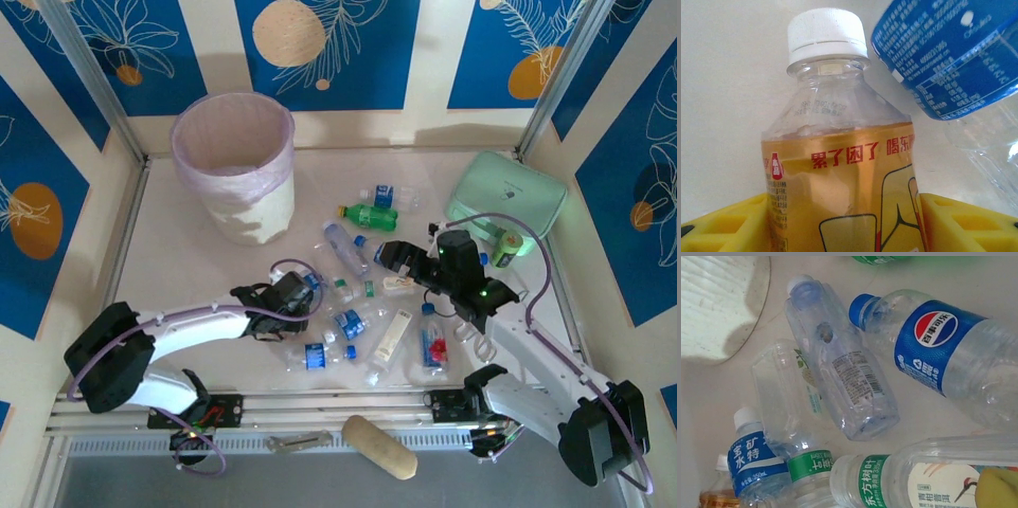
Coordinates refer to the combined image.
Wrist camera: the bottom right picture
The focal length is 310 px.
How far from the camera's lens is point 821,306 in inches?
11.06

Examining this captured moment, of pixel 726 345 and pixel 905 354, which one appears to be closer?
pixel 905 354

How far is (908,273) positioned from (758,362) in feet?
0.545

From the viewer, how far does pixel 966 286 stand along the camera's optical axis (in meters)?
0.249

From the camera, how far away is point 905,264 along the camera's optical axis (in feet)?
0.942

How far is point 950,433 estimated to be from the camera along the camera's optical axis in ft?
0.771

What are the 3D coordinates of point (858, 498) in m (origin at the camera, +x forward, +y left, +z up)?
(0.220, -0.006, -0.082)

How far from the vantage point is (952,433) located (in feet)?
0.770

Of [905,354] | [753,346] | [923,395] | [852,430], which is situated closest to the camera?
[905,354]

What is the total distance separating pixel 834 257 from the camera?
0.346 m

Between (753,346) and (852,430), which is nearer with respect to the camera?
(852,430)

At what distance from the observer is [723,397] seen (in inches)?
17.01

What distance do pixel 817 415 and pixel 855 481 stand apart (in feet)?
0.231

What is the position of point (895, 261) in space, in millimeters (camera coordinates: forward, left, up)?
(294, -43, 115)

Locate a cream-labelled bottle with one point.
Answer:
[948,485]

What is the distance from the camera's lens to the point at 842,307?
0.290m

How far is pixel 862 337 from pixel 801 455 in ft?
0.371

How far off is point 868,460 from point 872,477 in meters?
0.016
